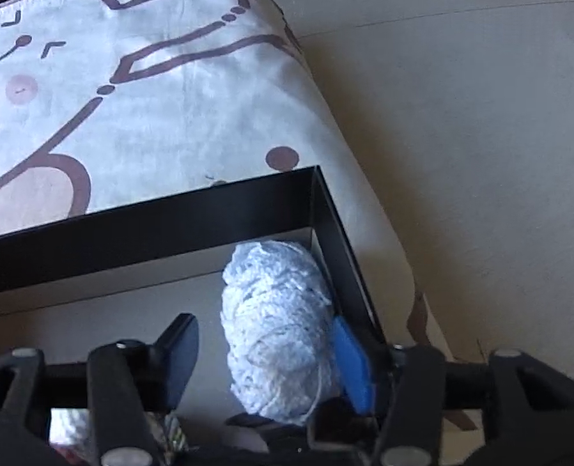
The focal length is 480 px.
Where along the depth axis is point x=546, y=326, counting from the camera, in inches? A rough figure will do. Roughly 15 inches from the viewpoint.
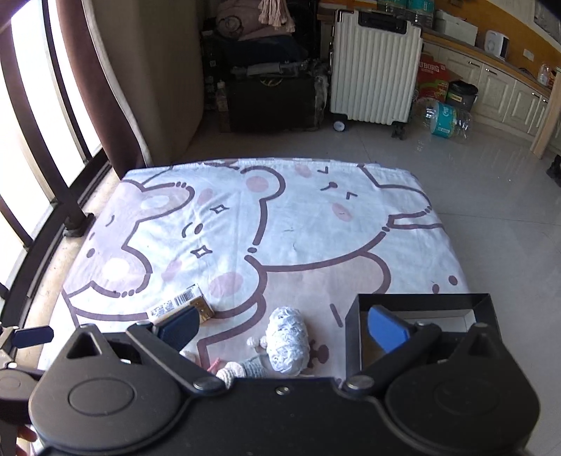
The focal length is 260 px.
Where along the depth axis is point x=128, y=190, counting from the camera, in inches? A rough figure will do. Roughly 20 inches from the viewpoint.
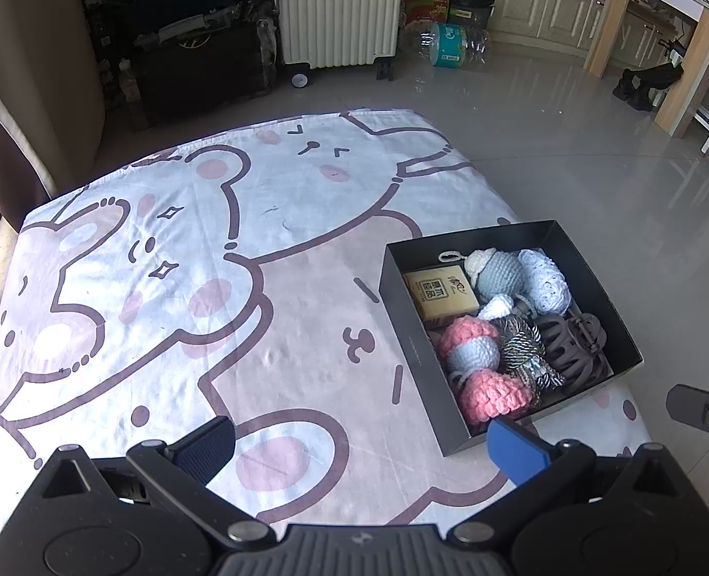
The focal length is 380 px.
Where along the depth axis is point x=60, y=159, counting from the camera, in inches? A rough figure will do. Roughly 21 inches from the viewpoint.
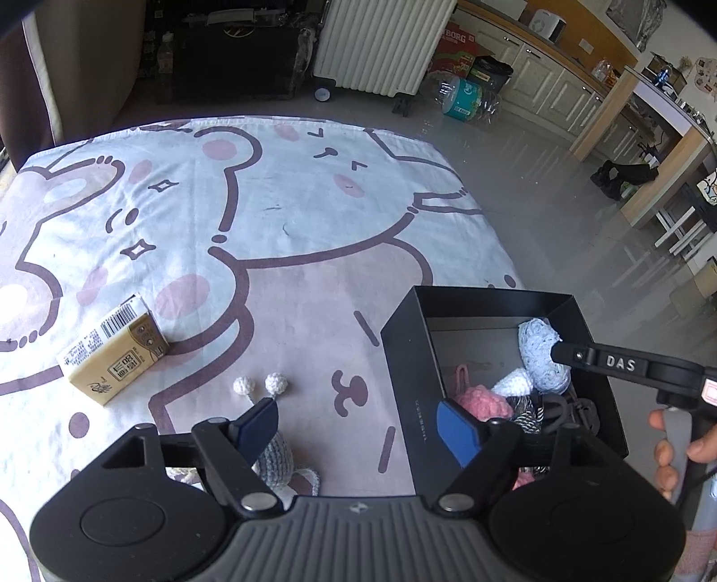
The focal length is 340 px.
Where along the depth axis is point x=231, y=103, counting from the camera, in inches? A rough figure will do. Roughly 29 inches from the viewpoint.
